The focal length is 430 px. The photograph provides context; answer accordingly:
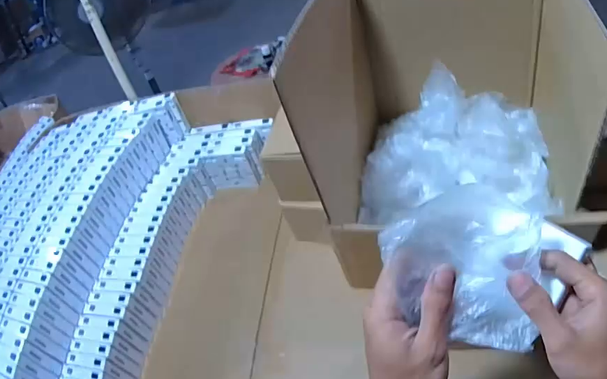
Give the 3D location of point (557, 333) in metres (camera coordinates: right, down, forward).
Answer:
(0.166, 0.101, 0.242)

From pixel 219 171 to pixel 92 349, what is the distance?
1.341 feet

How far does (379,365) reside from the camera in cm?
27.9

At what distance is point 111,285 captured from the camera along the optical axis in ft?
2.114

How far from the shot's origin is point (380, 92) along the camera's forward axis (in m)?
0.711

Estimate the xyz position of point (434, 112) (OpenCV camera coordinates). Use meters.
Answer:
(0.185, -0.111, 0.590)

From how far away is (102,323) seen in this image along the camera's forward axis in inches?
23.64

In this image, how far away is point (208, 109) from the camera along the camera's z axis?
0.854 metres

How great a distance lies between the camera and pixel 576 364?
0.749 feet

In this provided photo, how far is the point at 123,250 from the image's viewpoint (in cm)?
68.9

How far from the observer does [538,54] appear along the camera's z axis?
573 mm

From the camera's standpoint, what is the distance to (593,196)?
0.509 metres

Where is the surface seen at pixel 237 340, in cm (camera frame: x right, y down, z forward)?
(-11.1, 22.5, 62.7)
